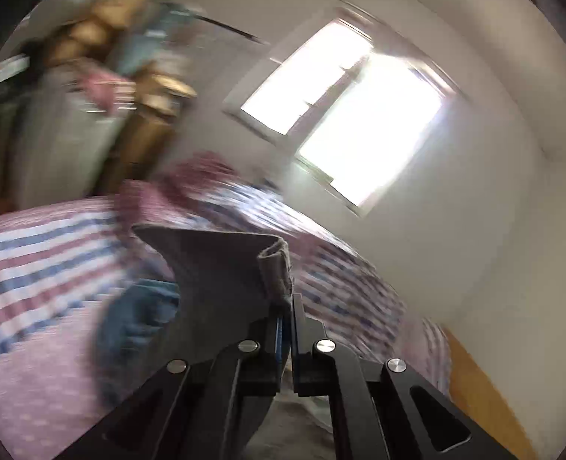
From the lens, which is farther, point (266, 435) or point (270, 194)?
point (270, 194)

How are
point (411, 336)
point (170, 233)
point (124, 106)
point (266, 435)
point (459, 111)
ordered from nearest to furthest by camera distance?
point (170, 233), point (266, 435), point (124, 106), point (411, 336), point (459, 111)

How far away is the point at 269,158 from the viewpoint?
3.444 feet

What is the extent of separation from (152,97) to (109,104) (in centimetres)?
25.4

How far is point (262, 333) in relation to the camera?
8.5 cm

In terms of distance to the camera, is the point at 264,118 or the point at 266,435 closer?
the point at 266,435

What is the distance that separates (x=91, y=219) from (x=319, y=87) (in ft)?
4.277

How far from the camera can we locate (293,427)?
348mm

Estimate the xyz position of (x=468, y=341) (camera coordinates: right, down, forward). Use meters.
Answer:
(1.274, 0.735, 1.040)

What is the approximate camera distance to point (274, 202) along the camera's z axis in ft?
3.280

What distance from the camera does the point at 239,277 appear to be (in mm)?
127

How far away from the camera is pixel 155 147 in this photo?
1064mm

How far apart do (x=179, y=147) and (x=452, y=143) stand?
168.6cm

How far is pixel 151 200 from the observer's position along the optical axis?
616 millimetres

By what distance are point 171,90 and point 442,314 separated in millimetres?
2178

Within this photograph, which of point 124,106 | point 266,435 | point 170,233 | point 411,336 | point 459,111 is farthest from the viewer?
point 459,111

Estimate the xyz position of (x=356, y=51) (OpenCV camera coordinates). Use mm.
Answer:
(462, -1154, 1092)

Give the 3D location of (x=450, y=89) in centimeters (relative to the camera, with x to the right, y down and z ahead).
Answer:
(113.2, -98.3, 103.1)

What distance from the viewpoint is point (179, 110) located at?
1.096m

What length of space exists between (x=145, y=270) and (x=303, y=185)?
0.922 meters

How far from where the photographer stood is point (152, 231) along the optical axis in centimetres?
12.7

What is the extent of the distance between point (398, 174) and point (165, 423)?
137.5 cm

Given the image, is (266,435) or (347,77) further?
(347,77)
